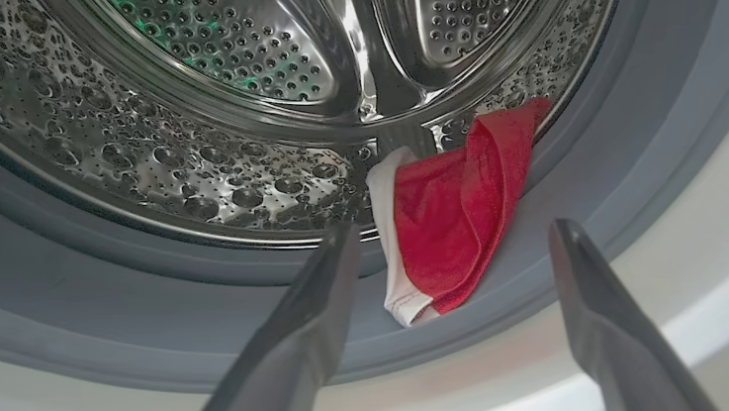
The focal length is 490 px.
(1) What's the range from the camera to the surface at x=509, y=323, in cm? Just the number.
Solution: 19.4
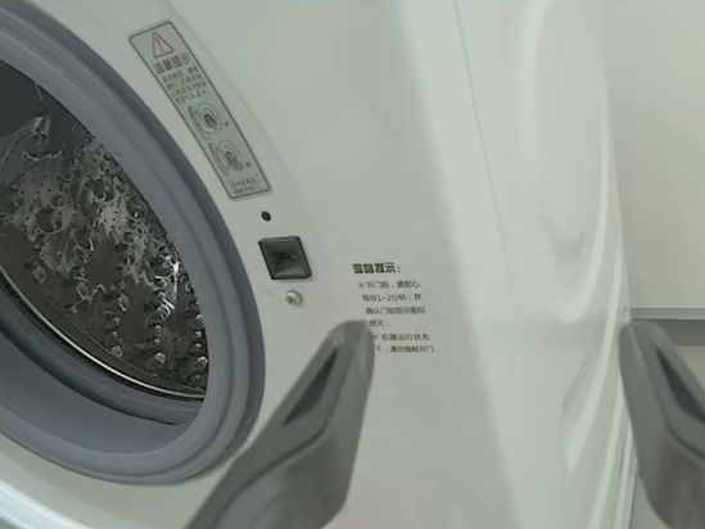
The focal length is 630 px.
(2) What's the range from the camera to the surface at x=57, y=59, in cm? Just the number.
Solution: 31.4
